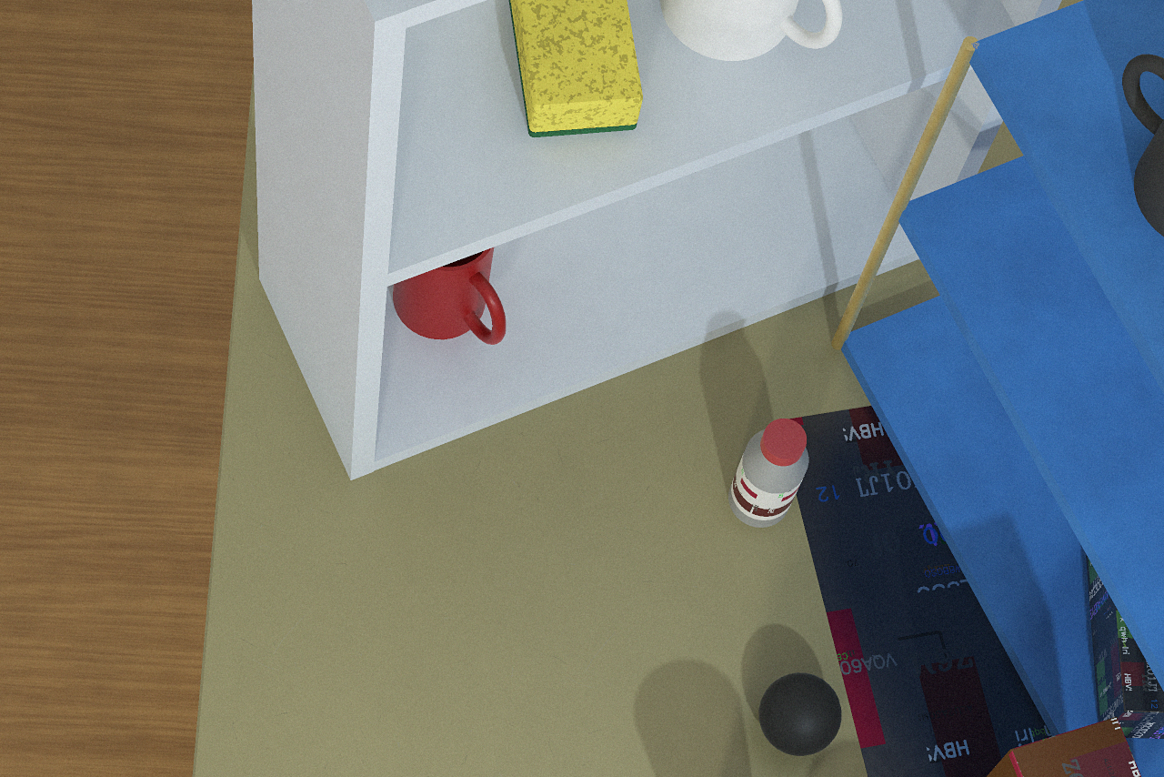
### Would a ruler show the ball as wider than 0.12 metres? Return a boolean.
false

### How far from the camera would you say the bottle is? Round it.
about 1.9 metres

